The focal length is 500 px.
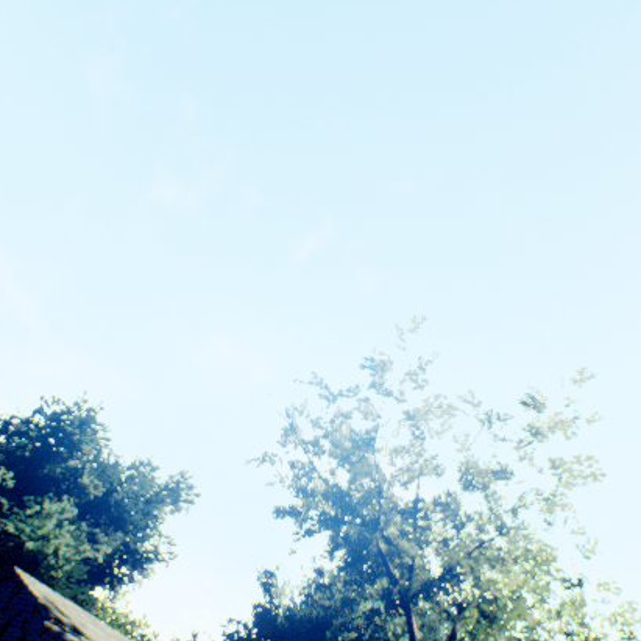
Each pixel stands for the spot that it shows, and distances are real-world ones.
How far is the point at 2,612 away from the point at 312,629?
49851mm

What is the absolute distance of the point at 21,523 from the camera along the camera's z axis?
3693cm

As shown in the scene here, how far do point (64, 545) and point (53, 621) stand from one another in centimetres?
1718

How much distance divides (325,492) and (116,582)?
100 feet

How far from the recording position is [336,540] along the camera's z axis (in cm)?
2232

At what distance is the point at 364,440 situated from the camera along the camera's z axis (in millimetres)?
22014

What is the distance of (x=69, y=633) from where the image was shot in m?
22.4

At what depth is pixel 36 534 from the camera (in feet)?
112

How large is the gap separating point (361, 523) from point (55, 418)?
3628 centimetres

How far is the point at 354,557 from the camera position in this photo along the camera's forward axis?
23.7 meters

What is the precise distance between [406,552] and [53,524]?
1068 inches

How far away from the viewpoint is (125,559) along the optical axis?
136 feet

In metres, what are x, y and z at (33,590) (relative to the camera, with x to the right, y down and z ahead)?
(-14.47, 13.72, 23.29)

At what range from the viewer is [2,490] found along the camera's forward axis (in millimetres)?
39618

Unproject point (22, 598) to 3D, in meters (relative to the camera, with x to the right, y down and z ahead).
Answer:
(-15.61, 14.66, 24.14)

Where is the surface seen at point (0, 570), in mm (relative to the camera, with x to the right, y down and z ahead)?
(-26177, 20621, 37876)

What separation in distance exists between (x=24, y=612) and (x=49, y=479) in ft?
73.0

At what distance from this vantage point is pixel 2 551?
38.1 metres
